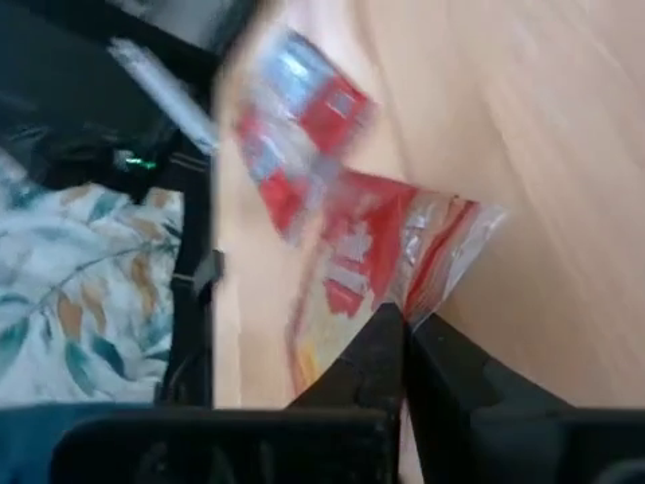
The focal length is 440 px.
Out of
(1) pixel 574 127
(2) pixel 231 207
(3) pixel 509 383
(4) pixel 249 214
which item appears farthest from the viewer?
(2) pixel 231 207

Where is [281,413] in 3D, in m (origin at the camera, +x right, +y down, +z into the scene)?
(-0.003, 0.014, 0.035)

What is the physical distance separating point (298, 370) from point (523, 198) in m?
0.16

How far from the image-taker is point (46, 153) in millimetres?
609

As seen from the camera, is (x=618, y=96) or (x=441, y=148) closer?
(x=618, y=96)

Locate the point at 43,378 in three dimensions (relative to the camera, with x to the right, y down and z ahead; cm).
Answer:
(-110.0, 54.1, 178.7)

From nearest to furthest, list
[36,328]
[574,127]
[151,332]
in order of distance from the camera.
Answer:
[574,127] → [36,328] → [151,332]

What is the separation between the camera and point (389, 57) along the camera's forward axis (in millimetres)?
255

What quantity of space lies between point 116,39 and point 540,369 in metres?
0.52

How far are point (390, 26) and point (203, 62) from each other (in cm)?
32.7

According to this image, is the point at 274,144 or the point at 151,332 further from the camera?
the point at 151,332

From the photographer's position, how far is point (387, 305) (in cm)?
10.1

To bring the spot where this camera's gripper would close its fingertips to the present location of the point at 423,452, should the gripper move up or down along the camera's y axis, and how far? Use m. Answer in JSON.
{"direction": "down", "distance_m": 0.021}

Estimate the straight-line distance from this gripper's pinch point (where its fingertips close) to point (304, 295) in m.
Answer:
0.16

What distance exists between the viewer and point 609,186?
0.441 feet

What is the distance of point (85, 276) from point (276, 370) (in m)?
2.10

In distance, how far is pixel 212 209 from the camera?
1.454 ft

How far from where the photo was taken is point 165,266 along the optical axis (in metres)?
2.36

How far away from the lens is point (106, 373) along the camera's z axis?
6.359 feet

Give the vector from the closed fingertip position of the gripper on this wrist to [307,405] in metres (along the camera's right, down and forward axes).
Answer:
(-0.020, 0.003, -0.049)

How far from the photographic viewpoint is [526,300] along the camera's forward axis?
0.15m

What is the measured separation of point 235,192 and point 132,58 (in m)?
0.22

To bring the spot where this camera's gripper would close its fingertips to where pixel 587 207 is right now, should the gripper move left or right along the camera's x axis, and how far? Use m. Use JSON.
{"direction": "right", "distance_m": 0.070}

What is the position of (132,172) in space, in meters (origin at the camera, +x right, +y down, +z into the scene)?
(-0.284, -0.104, 0.673)

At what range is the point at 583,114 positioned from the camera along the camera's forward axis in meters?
0.15

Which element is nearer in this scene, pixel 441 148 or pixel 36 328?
pixel 441 148
